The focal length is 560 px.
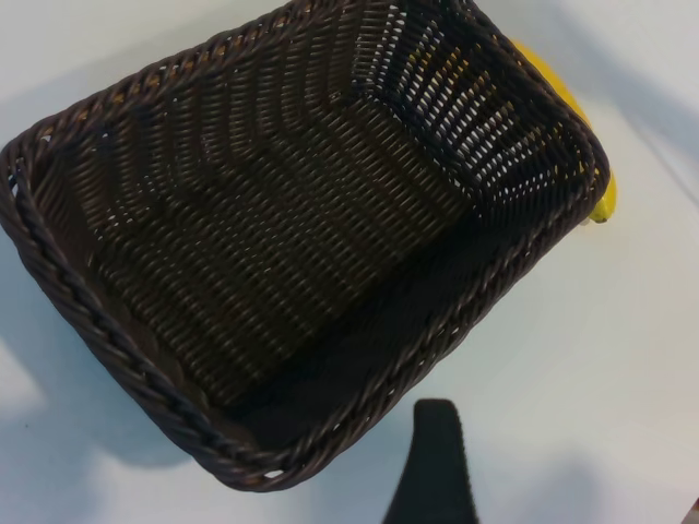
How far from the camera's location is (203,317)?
22.9 cm

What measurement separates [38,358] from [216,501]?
89 millimetres

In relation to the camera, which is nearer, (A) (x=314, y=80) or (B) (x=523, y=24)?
(A) (x=314, y=80)

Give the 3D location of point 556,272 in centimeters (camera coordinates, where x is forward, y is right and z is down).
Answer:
(29.9, 10.5, 1.3)

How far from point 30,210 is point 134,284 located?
0.189ft

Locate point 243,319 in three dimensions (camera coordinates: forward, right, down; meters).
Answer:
(0.234, -0.047, 0.029)

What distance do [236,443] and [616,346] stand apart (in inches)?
8.27

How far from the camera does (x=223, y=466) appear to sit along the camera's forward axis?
0.534ft

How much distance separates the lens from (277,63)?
23.6cm

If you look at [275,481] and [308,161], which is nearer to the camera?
[275,481]

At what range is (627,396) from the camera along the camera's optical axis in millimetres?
283

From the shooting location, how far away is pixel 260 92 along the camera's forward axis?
24.0cm

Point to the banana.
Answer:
(606, 204)

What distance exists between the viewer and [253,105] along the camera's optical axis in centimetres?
24.3

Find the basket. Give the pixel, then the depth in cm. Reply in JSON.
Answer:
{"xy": [66, 278], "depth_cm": 17.1}

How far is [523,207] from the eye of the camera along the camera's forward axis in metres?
0.252

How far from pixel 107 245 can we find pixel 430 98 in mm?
160

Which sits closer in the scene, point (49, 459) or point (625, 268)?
point (49, 459)

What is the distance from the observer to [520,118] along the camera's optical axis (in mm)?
255
